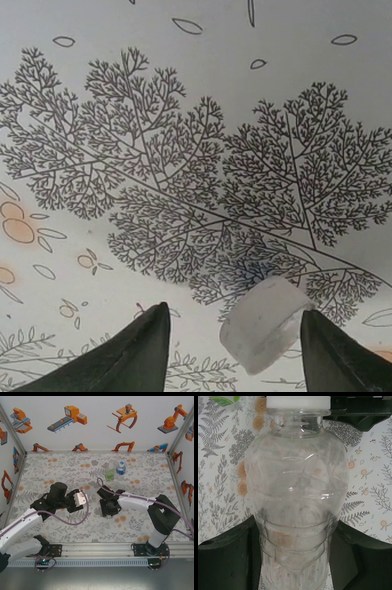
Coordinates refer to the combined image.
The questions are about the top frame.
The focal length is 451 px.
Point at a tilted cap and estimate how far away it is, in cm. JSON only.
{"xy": [264, 324], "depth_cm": 13.8}
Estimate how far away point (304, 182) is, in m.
0.13
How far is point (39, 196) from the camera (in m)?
0.14
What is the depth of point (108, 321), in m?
0.17
